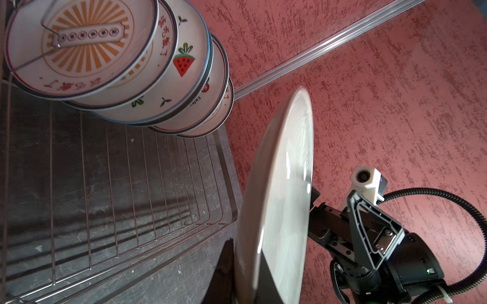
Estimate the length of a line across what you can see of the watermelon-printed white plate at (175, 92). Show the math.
True span ~ 17.9 cm
Opposite edges: (133, 124), (202, 16)
Span in pixels = sqrt((202 - 133)**2 + (124 - 16)**2) = 128 px
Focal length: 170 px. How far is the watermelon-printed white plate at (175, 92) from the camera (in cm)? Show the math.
Distance from the camera = focal length * true span / span in pixels = 170 * 17.9 / 128 = 23.8 cm
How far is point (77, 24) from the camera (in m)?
0.207
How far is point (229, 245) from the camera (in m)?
0.088
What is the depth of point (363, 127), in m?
0.631
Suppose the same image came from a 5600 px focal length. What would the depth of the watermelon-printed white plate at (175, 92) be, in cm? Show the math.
Distance from the camera = focal length * true span / span in pixels = 5600 * 17.9 / 128 = 783.1 cm
